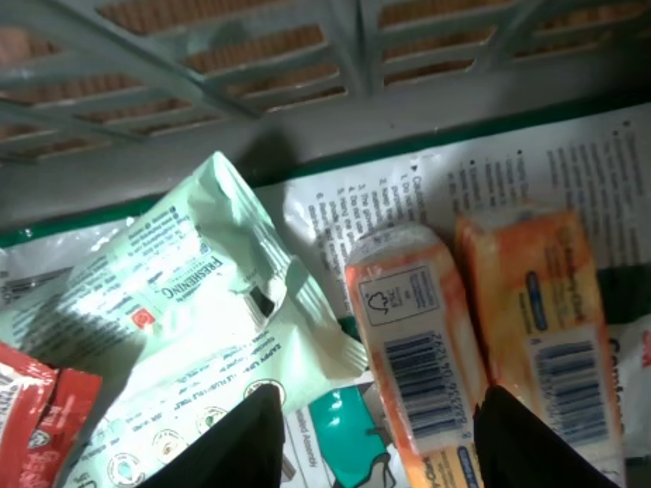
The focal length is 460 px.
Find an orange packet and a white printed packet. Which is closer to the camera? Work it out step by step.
Orange packet: pixel (523, 253), depth ~ 10.1 cm
White printed packet: pixel (186, 314), depth ~ 13.6 cm
Comparison: 10.1 < 13.6
Closer to the camera: orange packet
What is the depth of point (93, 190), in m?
0.152
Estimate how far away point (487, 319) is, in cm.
10.6
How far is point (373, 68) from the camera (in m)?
0.114
